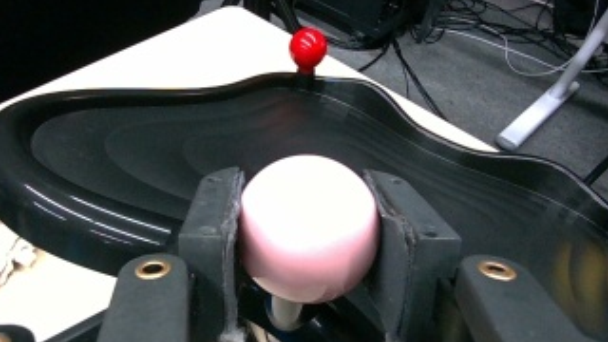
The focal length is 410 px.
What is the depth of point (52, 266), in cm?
35.6
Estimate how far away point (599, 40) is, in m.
1.294
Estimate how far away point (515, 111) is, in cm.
147.0
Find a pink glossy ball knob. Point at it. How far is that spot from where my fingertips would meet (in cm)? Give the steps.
Where the fingertips would meet: at (298, 202), depth: about 11.2 cm
Pink glossy ball knob: at (308, 211), depth: about 8.4 cm
Ahead = object depth - fingertip depth = 8.4 - 11.2 = -2.8 cm
Right of the fingertips: about 0.0 cm
Down from the fingertips: about 0.0 cm
Distance = sqrt(ahead^2 + right^2 + down^2) = sqrt((-2.8)^2 + 0.0^2 + 0.0^2) = 2.8 cm
